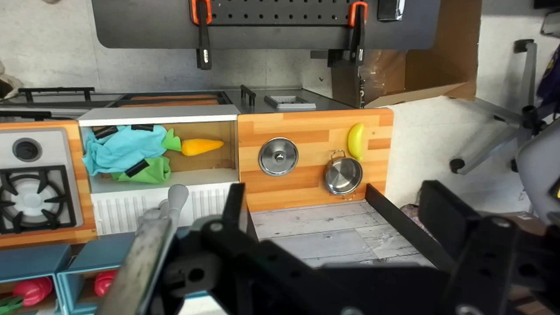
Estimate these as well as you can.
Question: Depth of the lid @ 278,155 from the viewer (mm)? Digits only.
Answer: 784

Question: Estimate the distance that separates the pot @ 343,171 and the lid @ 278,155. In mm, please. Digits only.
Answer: 185

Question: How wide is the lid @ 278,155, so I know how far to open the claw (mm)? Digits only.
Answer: 97

